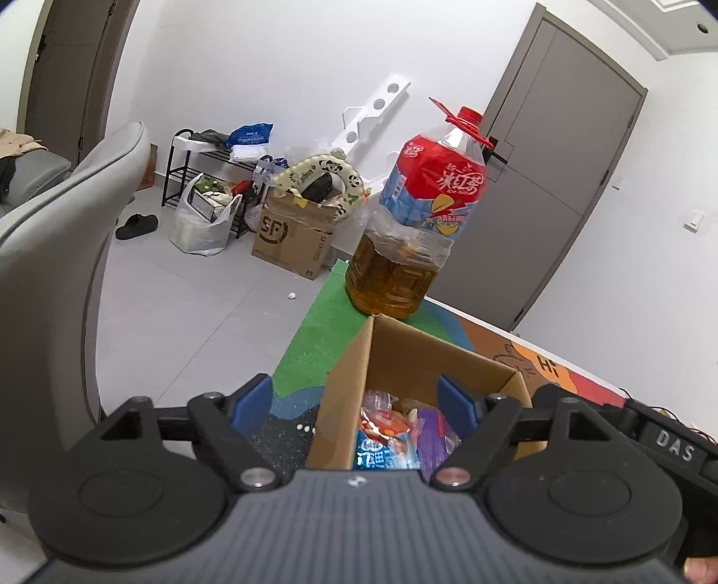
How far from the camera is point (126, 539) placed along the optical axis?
0.113 ft

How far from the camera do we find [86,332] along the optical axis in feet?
1.07

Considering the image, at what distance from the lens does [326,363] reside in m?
0.34

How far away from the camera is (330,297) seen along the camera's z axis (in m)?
0.44

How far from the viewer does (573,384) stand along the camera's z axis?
1.726 feet

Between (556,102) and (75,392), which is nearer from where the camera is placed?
(75,392)

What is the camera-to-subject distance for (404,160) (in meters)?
0.37

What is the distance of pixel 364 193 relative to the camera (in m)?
1.59

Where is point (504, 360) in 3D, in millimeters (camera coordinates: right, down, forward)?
(238, 98, 493)

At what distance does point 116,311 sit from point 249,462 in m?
1.41

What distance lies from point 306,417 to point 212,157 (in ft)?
6.75

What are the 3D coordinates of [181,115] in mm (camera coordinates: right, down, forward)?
(-1140, -1207, 1723)

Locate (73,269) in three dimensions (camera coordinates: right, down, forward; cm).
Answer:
(-23.6, -2.5, 20.5)

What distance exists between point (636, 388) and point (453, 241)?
3.878ft

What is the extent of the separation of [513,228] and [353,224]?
37.50 inches

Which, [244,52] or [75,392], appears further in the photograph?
[244,52]

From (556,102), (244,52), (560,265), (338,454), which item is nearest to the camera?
(338,454)

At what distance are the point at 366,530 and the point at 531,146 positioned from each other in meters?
1.99

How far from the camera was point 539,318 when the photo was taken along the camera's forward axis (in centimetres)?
184.6

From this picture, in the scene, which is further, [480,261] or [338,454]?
[480,261]

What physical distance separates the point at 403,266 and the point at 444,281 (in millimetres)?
1692

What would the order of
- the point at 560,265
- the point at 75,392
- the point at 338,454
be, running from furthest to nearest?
the point at 560,265
the point at 75,392
the point at 338,454

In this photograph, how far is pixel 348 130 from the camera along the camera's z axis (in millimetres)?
1564
